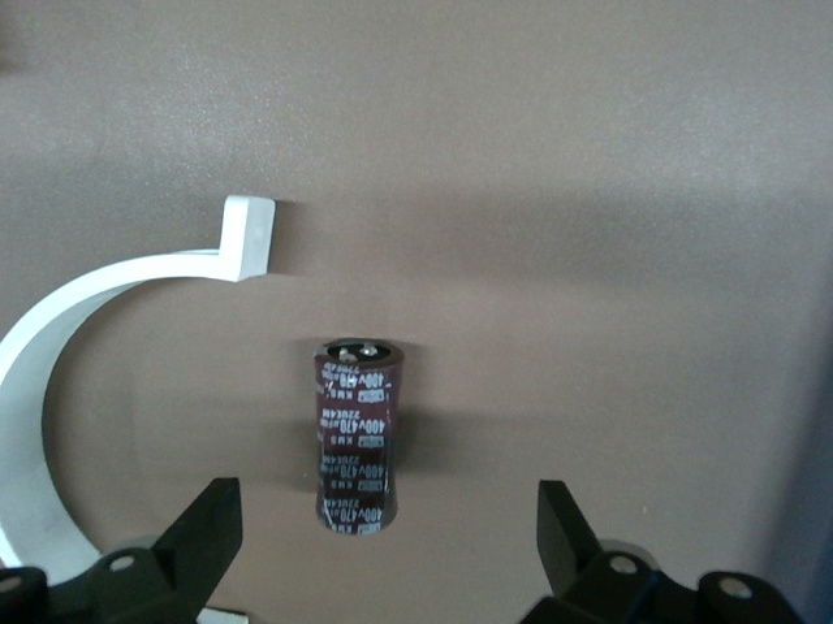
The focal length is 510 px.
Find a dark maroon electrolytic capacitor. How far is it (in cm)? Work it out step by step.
Location: (354, 436)
Edges: (358, 338), (358, 534)
Apparent size = 534 - 338 = 196 px
True size ≈ 6.7 cm
Depth = focal length · true size / apparent size = 510 · 6.7 / 196 = 17.4 cm
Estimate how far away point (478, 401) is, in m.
0.19
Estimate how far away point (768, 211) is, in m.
0.17
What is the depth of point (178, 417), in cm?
18.9
